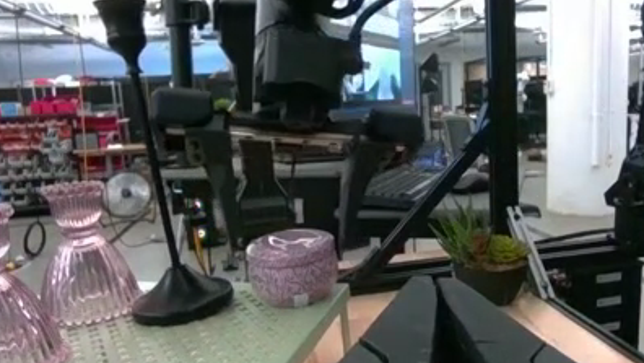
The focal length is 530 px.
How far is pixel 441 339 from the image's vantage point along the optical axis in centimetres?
8.5

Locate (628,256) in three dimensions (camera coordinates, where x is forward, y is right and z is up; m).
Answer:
(0.829, 0.519, -0.126)

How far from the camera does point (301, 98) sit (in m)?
0.37

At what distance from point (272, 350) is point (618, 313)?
795 mm

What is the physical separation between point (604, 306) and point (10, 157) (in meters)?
3.34

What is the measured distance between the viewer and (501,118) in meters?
0.76

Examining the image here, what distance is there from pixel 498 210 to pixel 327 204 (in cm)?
39.6

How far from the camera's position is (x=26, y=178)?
10.781 feet

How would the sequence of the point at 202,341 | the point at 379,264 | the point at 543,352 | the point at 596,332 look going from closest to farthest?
the point at 543,352, the point at 202,341, the point at 596,332, the point at 379,264

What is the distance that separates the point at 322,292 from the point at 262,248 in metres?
0.05

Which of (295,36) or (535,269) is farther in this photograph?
(535,269)

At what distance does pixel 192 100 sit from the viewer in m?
0.35

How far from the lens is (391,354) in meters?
0.07

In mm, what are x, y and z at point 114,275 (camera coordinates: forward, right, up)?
(379, -141, -66)

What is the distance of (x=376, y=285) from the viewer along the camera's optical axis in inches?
29.46

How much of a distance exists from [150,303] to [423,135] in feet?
0.74

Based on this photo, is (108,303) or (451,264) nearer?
(108,303)

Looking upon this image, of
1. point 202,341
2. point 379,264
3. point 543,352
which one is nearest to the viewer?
point 543,352

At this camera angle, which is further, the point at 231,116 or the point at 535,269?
the point at 535,269

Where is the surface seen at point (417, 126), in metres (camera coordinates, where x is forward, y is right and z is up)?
(0.378, 0.069, 0.040)

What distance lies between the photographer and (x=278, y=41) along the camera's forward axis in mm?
329

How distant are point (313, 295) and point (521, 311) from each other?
378mm

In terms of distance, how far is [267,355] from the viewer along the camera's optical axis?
29.5cm
